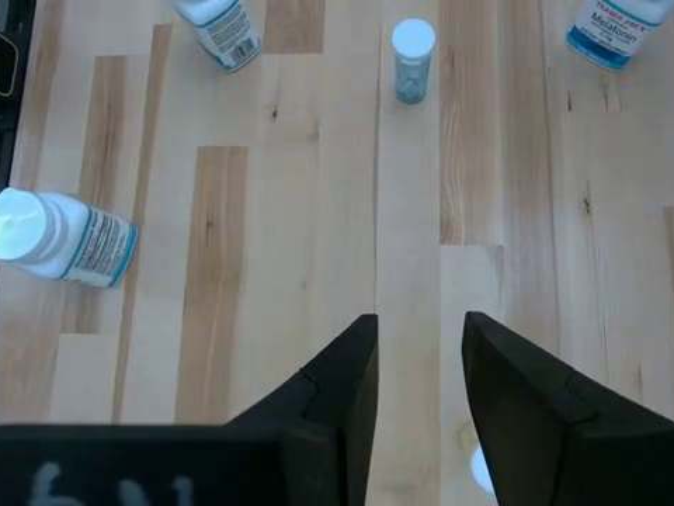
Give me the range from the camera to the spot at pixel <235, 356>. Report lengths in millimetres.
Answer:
316 millimetres.
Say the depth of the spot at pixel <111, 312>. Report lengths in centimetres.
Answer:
33 centimetres.
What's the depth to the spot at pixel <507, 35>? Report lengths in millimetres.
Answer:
330 millimetres.
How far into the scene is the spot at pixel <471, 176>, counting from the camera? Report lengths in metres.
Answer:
0.31 metres.
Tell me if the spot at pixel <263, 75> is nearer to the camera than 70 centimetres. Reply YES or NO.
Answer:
YES.
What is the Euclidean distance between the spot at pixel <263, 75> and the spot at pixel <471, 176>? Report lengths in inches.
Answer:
7 inches.
